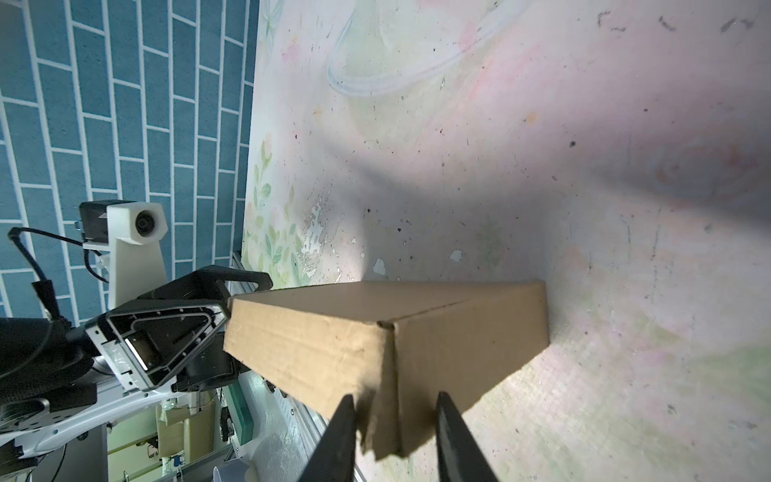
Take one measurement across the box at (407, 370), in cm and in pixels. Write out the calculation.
Actual size: about 14.3 cm
Edges: (254, 370), (516, 370)
Size in the image = 516 - 254 = 262 px
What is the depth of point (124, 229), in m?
0.204
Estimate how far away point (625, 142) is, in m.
0.149
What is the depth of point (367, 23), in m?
0.297
